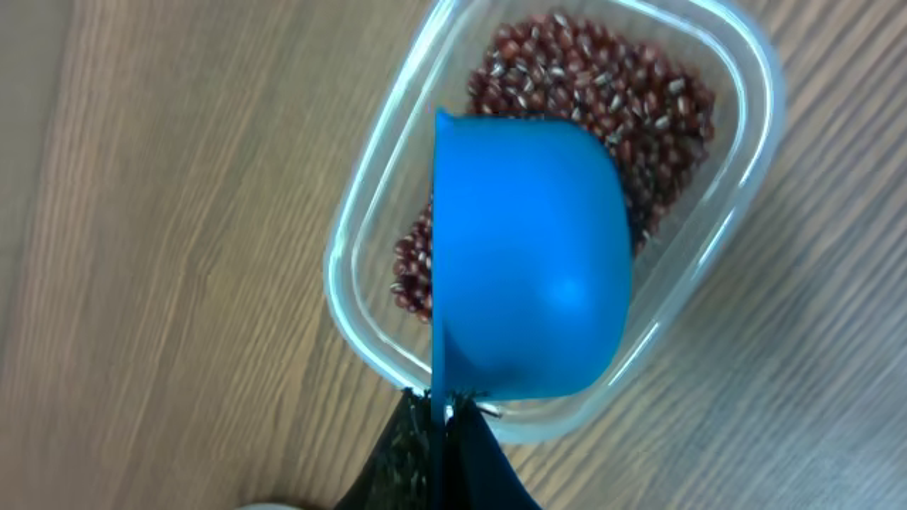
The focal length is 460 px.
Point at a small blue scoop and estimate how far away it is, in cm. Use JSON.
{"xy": [530, 254], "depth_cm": 9.7}
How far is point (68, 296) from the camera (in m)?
0.34
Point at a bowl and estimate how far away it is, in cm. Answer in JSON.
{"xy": [706, 34], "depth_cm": 13.6}
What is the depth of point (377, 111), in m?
0.24
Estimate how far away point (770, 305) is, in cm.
19.6
